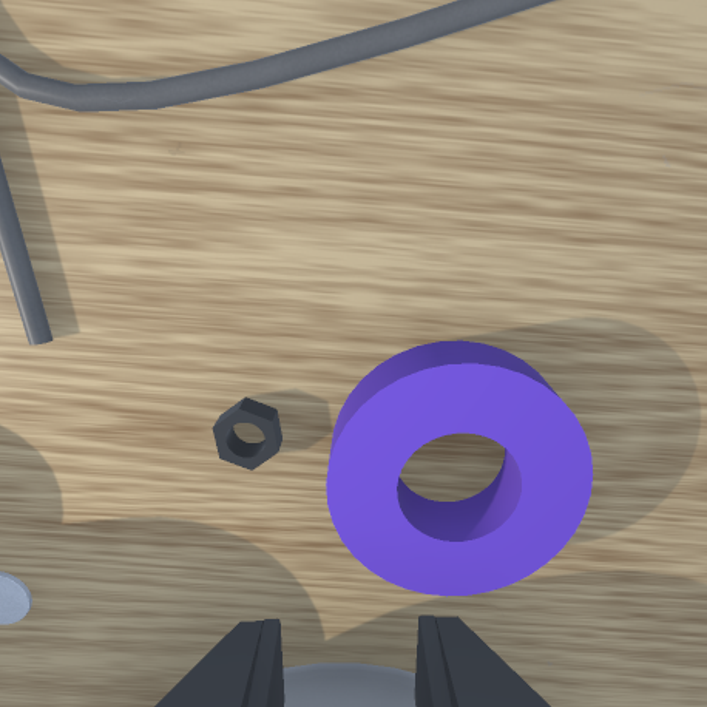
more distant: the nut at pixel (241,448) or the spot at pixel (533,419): The nut at pixel (241,448)
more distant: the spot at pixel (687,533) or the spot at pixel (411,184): The spot at pixel (687,533)
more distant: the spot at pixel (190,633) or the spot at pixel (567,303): The spot at pixel (190,633)
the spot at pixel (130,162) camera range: 5.3 inches
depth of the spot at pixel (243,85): 4.9 inches
